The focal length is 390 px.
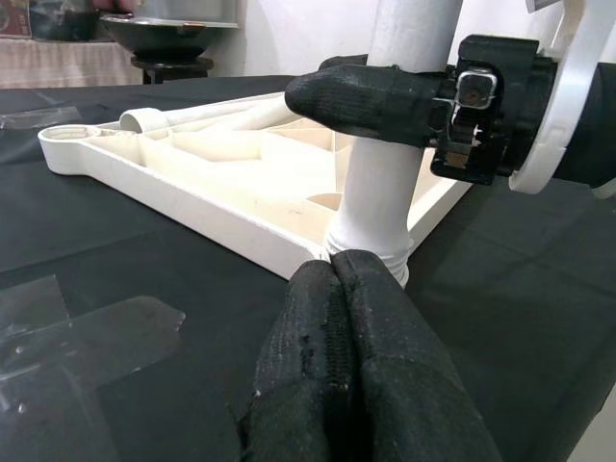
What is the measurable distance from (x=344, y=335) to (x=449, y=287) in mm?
221

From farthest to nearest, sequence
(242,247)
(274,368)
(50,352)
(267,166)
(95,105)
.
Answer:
(95,105), (267,166), (242,247), (50,352), (274,368)

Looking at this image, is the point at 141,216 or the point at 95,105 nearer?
the point at 141,216

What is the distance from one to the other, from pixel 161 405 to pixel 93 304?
87mm

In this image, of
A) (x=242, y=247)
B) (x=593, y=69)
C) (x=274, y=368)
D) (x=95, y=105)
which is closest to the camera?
(x=274, y=368)

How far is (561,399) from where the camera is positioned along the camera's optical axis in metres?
0.200

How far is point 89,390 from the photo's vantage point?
173 mm

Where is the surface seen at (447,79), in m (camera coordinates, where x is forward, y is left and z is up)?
(0.156, -0.053, 0.059)

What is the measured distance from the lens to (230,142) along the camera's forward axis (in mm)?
399

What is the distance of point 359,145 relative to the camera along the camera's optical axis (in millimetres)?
184

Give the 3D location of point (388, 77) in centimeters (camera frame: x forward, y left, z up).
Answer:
(15.6, -3.0, 6.0)

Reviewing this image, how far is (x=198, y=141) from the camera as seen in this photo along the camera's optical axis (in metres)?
0.392

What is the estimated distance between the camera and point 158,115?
39.2cm

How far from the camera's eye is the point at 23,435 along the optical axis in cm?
15.5

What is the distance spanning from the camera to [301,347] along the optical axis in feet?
0.205

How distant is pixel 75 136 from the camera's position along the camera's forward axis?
1.243ft

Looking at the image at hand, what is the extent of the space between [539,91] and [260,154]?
11.72 inches

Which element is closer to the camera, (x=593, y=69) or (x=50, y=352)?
(x=593, y=69)

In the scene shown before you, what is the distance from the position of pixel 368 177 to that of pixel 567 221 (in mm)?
293

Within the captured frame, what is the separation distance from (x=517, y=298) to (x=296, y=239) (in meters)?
0.158

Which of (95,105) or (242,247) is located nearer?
(242,247)

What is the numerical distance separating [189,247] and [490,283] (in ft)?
0.700

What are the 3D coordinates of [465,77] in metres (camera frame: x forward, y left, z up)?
(0.146, -0.057, 0.056)
